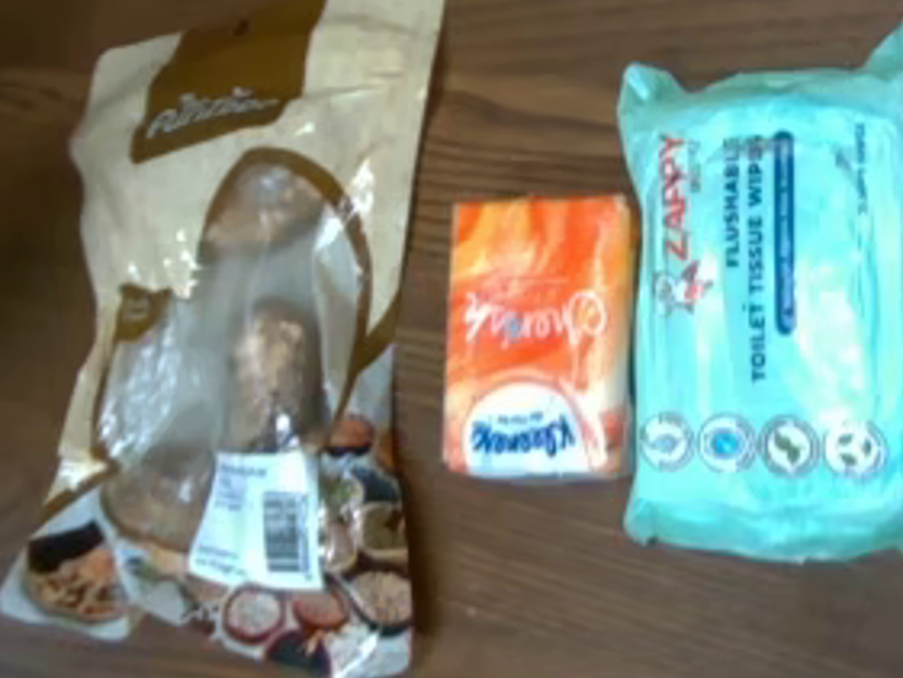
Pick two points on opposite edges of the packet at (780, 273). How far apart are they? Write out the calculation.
Physical size ≈ 12.0 cm
Edges: (774, 76), (789, 561)
Apparent size = sqrt((789 - 774)^2 + (561 - 76)^2) = 485 px
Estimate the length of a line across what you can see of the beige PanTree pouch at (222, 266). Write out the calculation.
Physical size ≈ 20.6 cm
Edges: (203, 630), (236, 21)
Apparent size = sqrt((236 - 203)^2 + (630 - 21)^2) = 610 px
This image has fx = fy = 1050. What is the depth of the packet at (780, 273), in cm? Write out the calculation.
Depth = focal length * physical size / apparent size = 1050 * 12.0 / 485 = 26.0 cm
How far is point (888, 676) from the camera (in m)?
0.252
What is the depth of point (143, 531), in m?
0.332
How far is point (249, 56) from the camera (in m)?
0.355
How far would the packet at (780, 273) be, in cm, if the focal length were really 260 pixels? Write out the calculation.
Depth = focal length * physical size / apparent size = 260 * 12.0 / 485 = 6.4 cm
